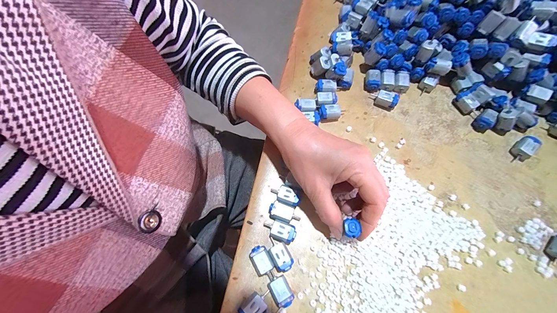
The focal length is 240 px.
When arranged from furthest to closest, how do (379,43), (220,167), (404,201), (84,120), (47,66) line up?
(220,167) → (379,43) → (404,201) → (84,120) → (47,66)

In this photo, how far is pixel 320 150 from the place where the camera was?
23.1cm

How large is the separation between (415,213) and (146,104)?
310 mm

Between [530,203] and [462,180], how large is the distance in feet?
0.247

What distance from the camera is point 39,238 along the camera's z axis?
0.179 m

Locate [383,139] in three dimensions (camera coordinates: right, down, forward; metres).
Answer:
(0.137, -0.022, 0.314)

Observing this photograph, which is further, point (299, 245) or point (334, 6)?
point (334, 6)

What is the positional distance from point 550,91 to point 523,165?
98 mm

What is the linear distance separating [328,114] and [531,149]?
24.7cm

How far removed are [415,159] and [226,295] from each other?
0.901 feet

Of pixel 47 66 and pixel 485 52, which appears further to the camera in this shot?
pixel 485 52

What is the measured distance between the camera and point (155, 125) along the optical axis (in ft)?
0.783

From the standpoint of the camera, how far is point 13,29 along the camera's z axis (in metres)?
0.144

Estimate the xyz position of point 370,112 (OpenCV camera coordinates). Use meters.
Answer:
(0.126, -0.061, 0.329)

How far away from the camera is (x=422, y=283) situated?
0.251 meters

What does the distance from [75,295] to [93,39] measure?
0.219 meters

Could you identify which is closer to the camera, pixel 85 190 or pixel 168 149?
pixel 85 190

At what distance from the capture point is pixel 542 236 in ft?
0.869

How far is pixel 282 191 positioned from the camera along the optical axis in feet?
0.910

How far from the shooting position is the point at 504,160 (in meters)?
0.301

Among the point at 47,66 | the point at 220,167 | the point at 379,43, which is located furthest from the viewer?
the point at 220,167

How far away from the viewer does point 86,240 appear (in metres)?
0.214

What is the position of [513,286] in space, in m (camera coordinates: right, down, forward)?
(0.248, 0.136, 0.252)
